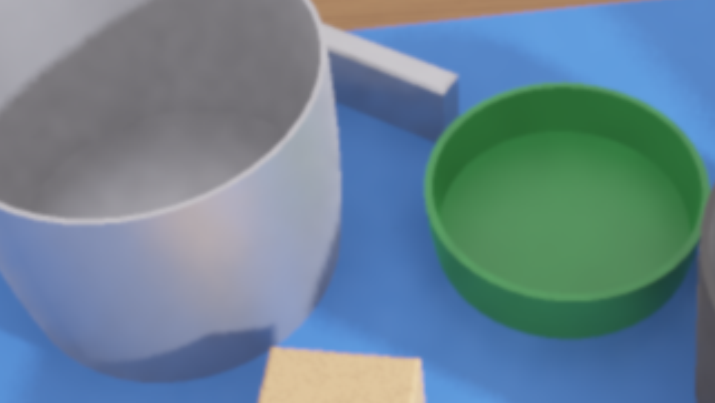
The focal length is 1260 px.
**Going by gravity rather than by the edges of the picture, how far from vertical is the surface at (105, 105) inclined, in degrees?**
5 degrees

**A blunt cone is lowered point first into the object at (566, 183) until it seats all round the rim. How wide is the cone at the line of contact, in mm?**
63 millimeters

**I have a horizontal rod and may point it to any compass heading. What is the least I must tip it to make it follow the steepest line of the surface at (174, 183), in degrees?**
0 degrees

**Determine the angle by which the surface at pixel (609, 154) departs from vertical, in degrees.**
89 degrees

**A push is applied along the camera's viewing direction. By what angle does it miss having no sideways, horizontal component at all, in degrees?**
39 degrees

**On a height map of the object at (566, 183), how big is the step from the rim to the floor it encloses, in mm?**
15 millimeters

